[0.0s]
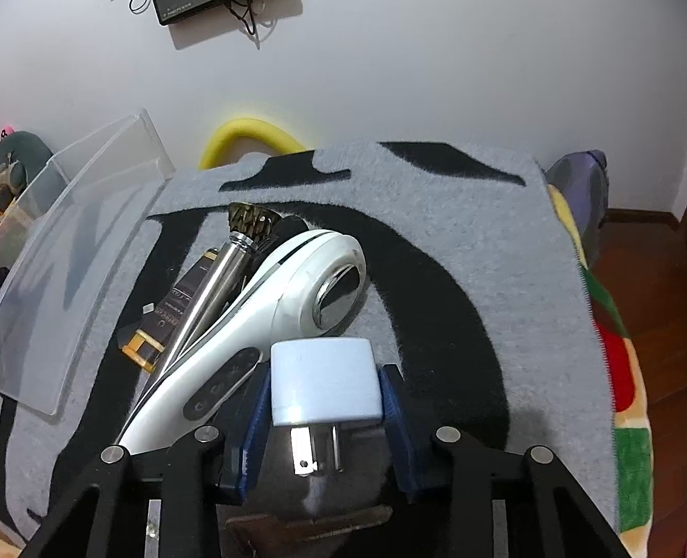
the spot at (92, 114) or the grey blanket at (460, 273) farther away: The spot at (92, 114)
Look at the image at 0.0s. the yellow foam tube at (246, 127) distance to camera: 922mm
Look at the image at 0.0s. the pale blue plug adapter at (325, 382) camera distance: 101mm
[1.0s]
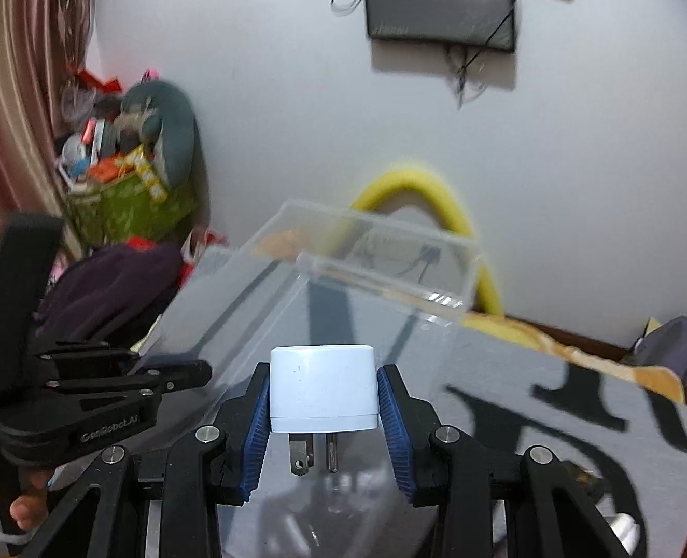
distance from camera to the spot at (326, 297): 282mm
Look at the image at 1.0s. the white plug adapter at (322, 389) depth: 102mm
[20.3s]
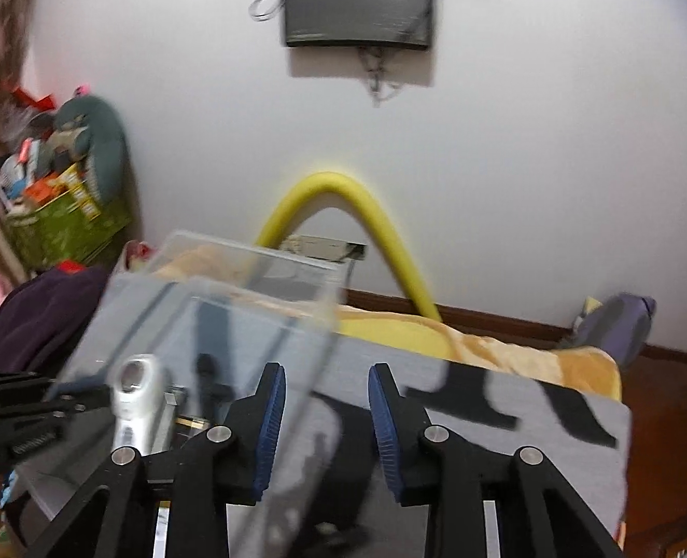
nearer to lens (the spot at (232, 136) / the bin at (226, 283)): The bin at (226, 283)
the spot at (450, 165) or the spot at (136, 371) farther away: The spot at (450, 165)
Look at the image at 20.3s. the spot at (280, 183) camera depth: 1061mm
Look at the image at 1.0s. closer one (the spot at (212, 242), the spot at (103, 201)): The spot at (103, 201)
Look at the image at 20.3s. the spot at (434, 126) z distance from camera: 831mm
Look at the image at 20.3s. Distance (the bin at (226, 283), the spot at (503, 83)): 886mm
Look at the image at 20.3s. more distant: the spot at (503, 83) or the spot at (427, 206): The spot at (427, 206)
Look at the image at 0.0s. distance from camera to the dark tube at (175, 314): 146mm
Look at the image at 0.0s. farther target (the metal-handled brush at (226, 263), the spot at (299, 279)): The metal-handled brush at (226, 263)
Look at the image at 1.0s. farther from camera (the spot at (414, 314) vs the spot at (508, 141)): The spot at (508, 141)
